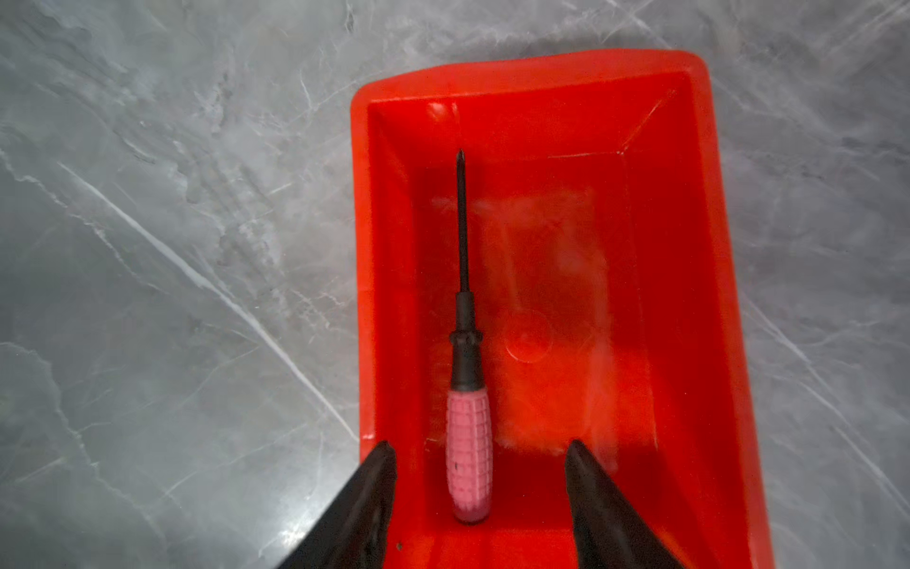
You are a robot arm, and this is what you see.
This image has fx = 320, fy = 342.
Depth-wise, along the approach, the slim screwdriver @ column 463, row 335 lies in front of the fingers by 6.1 centimetres.
